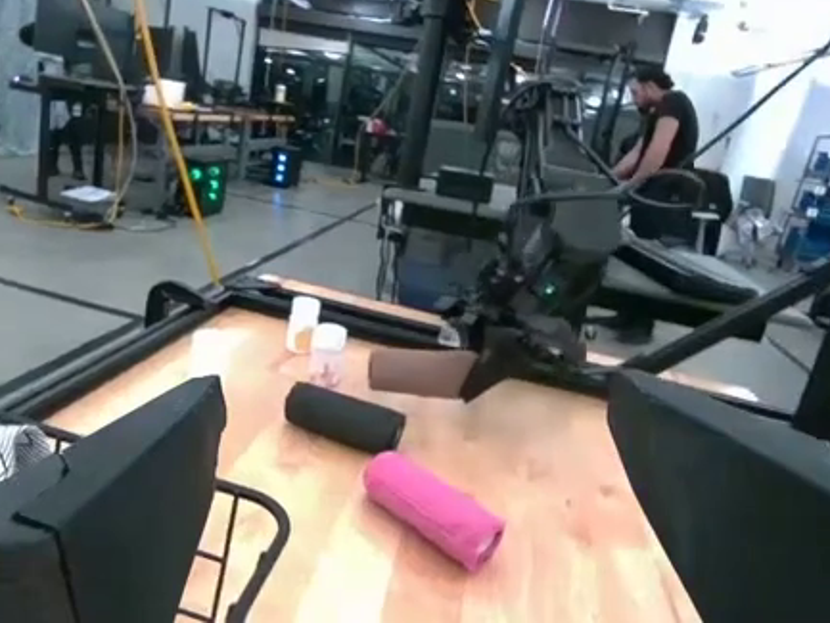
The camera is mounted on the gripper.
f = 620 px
<question>Using screen coordinates where y increases downward, is the dy needed to move a cursor from the black roll located at <363, 424> to the pink roll located at <453, 520> negative or positive?</question>
<answer>Positive</answer>
<question>Reading the photo as a north-up map, which of the black roll located at <363, 424> or the pink roll located at <453, 520> would you reach first when walking in from its southern edge?</question>
<answer>The pink roll</answer>
